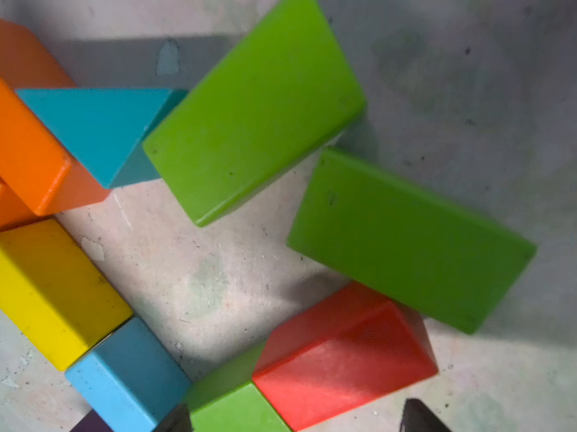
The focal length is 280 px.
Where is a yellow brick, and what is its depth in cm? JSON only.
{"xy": [31, 269], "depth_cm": 12.2}
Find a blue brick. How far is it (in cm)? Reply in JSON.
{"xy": [129, 377], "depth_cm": 13.2}
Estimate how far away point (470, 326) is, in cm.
8.2
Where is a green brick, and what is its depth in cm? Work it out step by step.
Location: (426, 251)
Edge pixels: (305, 195), (507, 290)
Span in pixels = √((507 - 305)² + (290 - 195)²) = 223 px
Actual span ≈ 6.0 cm
Distance from the camera = focal length · actual span / span in pixels = 280 · 6.0 / 223 = 7.5 cm
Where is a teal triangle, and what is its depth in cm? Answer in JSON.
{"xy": [101, 122], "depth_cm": 8.6}
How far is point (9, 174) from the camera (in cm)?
10.0
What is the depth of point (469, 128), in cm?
9.1
